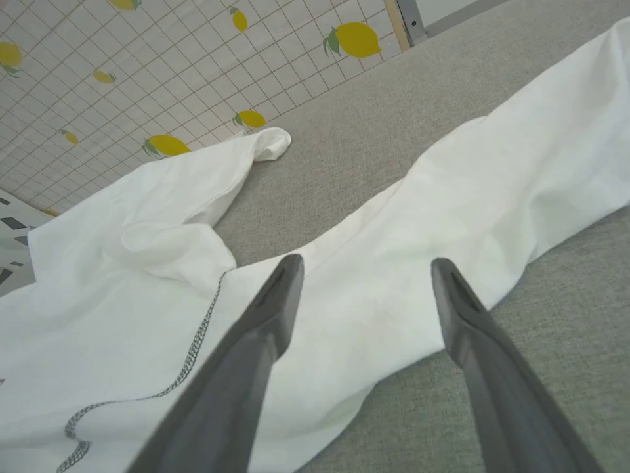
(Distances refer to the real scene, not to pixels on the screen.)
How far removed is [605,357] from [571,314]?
0.061ft

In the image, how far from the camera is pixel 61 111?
874 millimetres

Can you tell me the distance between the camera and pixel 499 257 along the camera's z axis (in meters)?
0.14

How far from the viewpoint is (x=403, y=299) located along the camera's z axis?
14.7cm

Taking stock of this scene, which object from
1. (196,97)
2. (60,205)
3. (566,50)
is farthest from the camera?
(60,205)

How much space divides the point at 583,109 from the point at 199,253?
0.789 feet

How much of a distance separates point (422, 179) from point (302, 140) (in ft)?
0.47

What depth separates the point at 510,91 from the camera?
0.604ft

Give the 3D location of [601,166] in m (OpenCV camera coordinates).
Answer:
(0.115, -0.028, 0.115)

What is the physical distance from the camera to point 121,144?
0.96 m

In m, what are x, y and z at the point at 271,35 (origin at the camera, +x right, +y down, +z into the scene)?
(-0.094, -0.436, 0.709)

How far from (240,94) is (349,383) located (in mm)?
825

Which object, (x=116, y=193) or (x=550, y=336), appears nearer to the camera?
(x=550, y=336)

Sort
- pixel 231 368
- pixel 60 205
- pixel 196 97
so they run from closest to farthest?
pixel 231 368 → pixel 196 97 → pixel 60 205

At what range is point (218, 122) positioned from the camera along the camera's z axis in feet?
2.92

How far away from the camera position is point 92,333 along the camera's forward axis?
0.884ft

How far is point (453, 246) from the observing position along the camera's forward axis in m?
0.15

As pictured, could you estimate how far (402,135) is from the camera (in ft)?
0.69

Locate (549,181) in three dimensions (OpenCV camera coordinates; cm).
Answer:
(9.6, -2.3, 12.1)

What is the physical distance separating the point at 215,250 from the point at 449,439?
6.96 inches

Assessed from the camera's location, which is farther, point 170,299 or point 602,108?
point 170,299

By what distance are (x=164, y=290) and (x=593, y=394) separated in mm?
258
